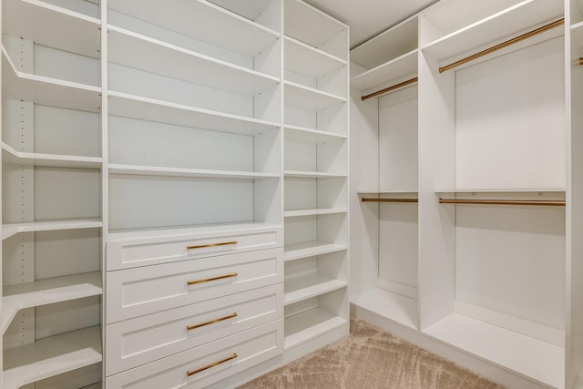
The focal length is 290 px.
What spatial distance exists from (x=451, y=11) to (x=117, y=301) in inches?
110

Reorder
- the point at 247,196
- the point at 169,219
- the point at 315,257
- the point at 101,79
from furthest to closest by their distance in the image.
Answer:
1. the point at 315,257
2. the point at 247,196
3. the point at 169,219
4. the point at 101,79

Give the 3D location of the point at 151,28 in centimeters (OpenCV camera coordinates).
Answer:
(-87, -103, 178)

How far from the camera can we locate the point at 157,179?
181cm

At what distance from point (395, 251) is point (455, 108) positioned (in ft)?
4.68

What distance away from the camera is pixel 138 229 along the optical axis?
1.73 metres

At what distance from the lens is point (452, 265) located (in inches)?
96.0

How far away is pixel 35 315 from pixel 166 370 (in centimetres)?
72

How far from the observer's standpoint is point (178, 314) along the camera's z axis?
1.50 meters

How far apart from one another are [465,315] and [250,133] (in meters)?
2.30

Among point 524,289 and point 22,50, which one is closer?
point 22,50

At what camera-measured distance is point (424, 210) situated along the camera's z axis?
2.17 meters

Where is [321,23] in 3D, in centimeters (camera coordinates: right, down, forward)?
(23, -132, 221)

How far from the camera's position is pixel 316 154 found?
2600 mm

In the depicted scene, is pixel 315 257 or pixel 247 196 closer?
pixel 247 196

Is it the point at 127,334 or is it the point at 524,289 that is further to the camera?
the point at 524,289

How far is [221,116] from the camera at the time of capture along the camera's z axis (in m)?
1.69

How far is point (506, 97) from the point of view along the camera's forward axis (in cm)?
215

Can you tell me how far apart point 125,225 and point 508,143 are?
271 centimetres

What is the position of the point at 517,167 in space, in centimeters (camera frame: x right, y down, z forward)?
(166, -20, 210)

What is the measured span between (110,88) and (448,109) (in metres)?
2.46

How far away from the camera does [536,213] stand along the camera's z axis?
202cm

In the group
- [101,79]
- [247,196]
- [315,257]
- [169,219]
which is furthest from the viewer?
[315,257]
